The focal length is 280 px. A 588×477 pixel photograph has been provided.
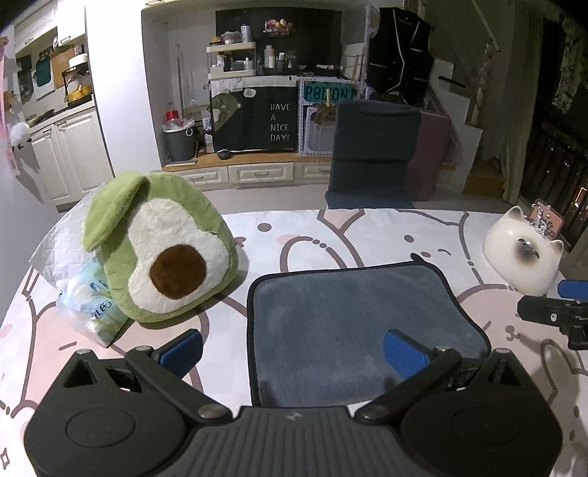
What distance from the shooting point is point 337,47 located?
5.327 feet

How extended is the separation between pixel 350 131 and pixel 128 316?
0.98m

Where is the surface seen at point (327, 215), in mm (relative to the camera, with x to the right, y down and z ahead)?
(64, -99, 506)

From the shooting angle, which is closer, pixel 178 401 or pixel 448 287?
pixel 178 401

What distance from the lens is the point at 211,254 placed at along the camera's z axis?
1.065 feet

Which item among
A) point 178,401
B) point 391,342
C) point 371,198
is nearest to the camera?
point 178,401

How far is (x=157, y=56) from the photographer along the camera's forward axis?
1.34m

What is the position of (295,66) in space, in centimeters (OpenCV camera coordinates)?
(1.4, -140.1, 152.6)

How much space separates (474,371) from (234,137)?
2.06 m

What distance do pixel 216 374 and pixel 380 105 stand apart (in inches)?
43.20

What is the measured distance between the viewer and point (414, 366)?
4.27 inches

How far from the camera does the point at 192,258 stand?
0.31 metres

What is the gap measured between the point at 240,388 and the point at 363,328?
0.531ft

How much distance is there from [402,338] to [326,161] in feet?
6.54

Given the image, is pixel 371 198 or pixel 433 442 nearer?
pixel 433 442

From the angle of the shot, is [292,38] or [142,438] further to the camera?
[292,38]

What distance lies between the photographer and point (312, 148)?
185.4cm

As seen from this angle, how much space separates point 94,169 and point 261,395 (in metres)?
2.32

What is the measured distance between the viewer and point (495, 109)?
1.84m

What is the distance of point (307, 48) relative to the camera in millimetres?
1614

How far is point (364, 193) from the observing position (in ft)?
3.87

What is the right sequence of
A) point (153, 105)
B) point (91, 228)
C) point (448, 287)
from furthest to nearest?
point (153, 105) > point (448, 287) > point (91, 228)

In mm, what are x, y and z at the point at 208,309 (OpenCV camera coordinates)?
(-113, 55, 354)
